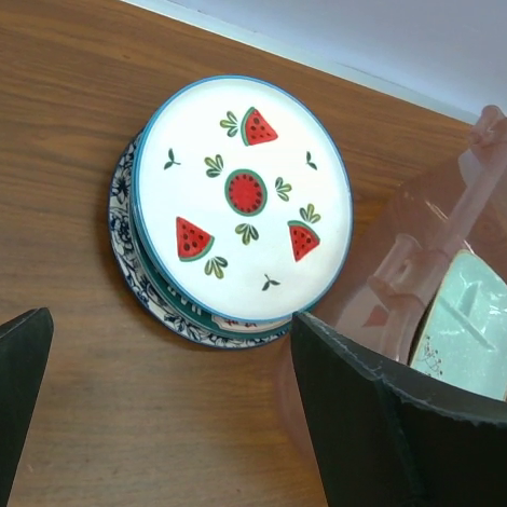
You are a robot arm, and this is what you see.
1. Tell me how much farther the gripper must advance to line up with the blue-patterned plate located at (140, 286). Roughly is fine. Reply in plain English.
The blue-patterned plate located at (140, 286) is 5 inches ahead.
2. Does the end effector need a leftward or rightward shift to align with the blue-patterned plate located at (140, 286)? Reply in plain English.
It's left for the blue-patterned plate located at (140, 286).
